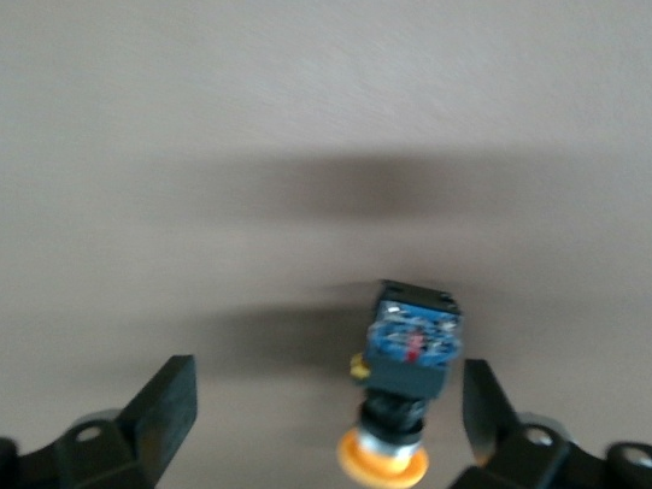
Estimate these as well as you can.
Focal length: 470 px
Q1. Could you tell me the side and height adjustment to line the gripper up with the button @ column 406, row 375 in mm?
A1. right by 28 mm / down by 13 mm

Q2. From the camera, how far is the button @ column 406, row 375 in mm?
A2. 189 mm

